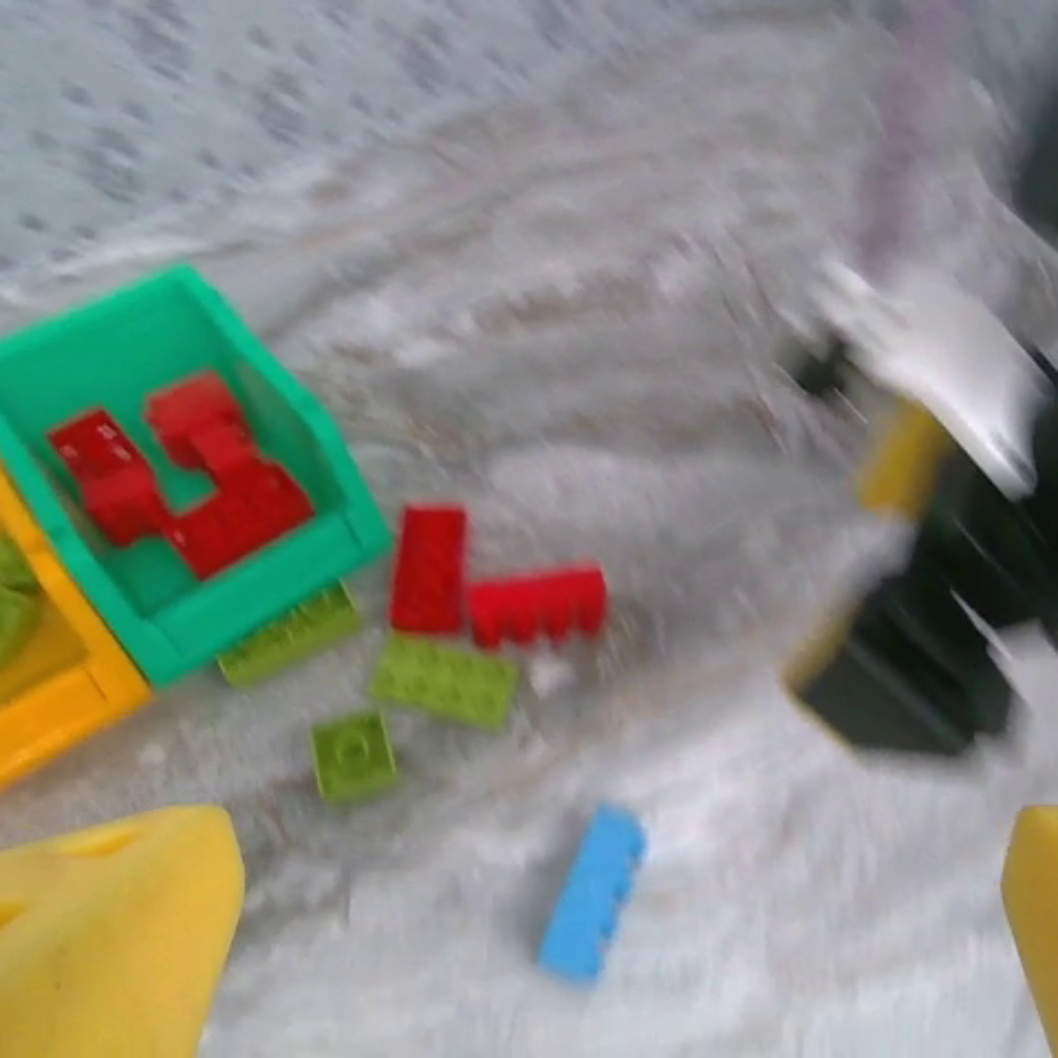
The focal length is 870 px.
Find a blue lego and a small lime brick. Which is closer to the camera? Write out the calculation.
Blue lego: pixel (580, 931), depth ≈ 32.3 cm
Small lime brick: pixel (355, 761), depth ≈ 36.6 cm
Compare the depths: 32.3 < 36.6
Closer: blue lego
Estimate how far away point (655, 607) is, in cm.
43.3
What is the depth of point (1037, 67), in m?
0.725
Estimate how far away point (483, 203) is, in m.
0.594
